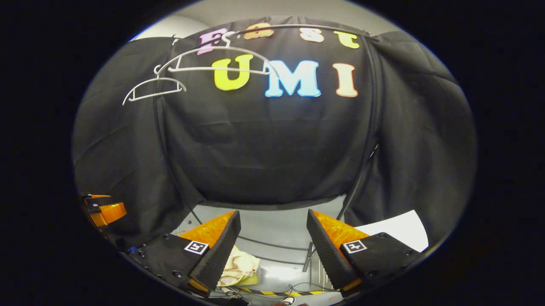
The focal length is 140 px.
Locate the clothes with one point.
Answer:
[238, 267]

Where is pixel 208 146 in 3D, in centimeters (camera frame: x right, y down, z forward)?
(-53.1, -9.2, 101.8)

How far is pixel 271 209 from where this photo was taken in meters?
1.296

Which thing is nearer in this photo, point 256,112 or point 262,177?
point 256,112

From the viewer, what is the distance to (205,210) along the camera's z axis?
125.7 cm

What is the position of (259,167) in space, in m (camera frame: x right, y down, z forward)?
(-0.119, 0.099, 1.081)

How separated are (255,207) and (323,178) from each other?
766mm

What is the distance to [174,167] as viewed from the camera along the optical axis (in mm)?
1078

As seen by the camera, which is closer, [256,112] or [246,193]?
[256,112]

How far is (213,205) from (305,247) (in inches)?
42.04

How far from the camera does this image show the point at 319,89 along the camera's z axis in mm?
766

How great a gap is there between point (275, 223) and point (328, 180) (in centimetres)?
67.2

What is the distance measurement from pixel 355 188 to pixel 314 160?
683 mm

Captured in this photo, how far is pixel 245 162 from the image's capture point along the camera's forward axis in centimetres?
106.8

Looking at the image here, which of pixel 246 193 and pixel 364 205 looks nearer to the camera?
pixel 364 205

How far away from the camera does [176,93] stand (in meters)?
0.782

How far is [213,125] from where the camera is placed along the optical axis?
0.932 metres

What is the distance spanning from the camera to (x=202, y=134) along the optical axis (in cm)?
97.1
